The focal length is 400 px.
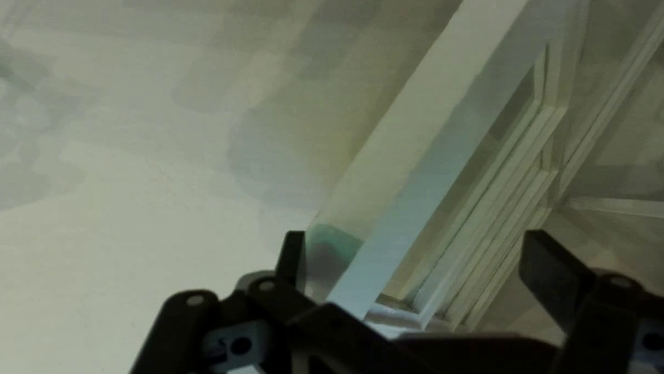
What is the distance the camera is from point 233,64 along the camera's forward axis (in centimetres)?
55.4

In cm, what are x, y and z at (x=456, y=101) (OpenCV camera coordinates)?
(4.9, -3.4, 15.8)

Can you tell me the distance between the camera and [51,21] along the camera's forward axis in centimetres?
52.2

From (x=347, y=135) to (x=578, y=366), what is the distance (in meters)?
0.516

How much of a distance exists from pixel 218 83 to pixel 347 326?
1.700 ft

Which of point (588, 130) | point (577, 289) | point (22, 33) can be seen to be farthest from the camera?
point (588, 130)

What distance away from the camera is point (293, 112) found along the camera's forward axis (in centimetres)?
56.7

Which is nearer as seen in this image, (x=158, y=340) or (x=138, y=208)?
(x=158, y=340)

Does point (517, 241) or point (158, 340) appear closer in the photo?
point (158, 340)

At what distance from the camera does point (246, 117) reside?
1.832 ft

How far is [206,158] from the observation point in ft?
1.815

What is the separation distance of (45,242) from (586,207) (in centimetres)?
68.4

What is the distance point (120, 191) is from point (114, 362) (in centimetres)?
23.2

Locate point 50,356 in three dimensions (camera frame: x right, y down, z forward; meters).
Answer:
(-0.372, 0.224, 0.537)

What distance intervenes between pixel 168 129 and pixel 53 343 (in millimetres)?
320

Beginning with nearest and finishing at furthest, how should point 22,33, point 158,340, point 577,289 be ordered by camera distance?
point 158,340
point 577,289
point 22,33

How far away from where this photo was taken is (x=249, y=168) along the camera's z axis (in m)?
0.561

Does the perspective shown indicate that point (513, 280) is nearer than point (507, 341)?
No

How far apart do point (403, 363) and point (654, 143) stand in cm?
73.9

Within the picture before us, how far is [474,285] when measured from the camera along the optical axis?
1.914 ft

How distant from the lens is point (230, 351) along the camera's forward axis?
0.369 ft

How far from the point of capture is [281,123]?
565mm

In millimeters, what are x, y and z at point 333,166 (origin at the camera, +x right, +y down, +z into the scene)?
(2, -29, 577)
